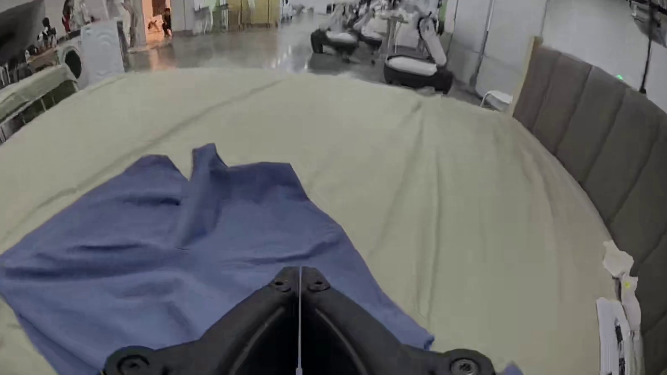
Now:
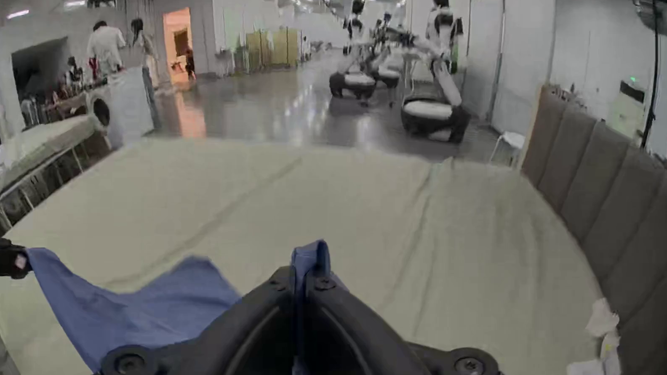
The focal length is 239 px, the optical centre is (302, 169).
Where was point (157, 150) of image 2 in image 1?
[126, 83]
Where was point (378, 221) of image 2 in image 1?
[369, 132]
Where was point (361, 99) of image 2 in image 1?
[343, 55]
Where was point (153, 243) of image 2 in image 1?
[106, 156]
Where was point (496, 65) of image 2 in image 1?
[483, 37]
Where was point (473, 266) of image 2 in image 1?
[482, 183]
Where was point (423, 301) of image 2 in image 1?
[434, 211]
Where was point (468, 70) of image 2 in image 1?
[454, 36]
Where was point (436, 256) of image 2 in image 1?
[439, 168]
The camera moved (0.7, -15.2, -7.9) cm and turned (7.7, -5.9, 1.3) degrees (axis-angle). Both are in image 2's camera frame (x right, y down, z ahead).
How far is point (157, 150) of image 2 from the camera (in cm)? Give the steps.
Same point in image 1: (126, 83)
Lens distortion: too large to triangulate
Depth by eye ≈ 102.9 cm
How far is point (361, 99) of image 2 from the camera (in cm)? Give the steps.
Same point in image 1: (343, 55)
Lens distortion: too large to triangulate
Depth by eye ≈ 341.8 cm
